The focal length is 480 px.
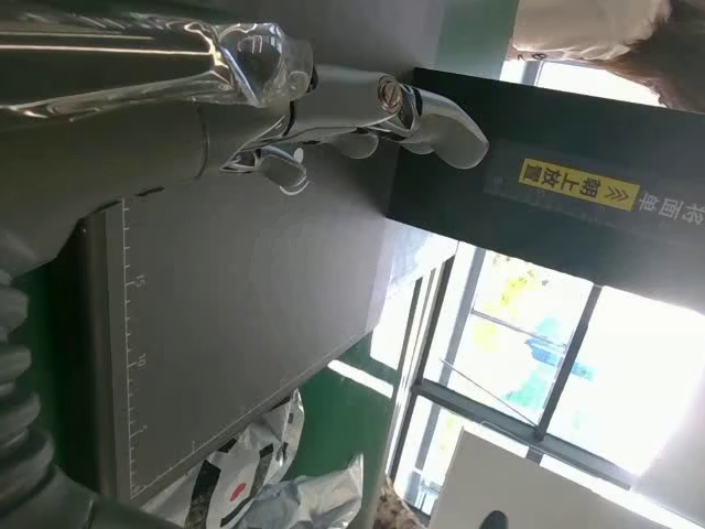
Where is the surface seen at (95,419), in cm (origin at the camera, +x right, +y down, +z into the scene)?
(-12.8, 7.7, 23.7)

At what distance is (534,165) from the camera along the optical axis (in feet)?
1.22

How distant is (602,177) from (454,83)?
139 millimetres

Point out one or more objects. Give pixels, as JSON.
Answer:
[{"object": "platform", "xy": [245, 287]}, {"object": "package", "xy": [245, 492]}]

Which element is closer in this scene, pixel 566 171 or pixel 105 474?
pixel 105 474

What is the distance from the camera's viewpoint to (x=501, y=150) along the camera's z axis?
381 millimetres

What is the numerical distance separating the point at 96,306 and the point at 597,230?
13.33 inches

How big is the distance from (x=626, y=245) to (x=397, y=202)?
193 mm

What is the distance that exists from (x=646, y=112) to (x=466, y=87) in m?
0.13

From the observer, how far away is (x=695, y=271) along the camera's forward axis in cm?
33.1

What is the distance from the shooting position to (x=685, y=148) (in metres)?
0.32

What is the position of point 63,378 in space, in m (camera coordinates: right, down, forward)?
(-0.141, 0.056, 0.232)

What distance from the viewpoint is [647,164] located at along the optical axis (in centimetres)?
33.3

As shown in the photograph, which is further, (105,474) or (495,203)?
(495,203)

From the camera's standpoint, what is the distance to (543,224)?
1.238ft

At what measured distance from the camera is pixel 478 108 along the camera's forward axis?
38.3 centimetres

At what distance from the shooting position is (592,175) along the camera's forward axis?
0.35 meters
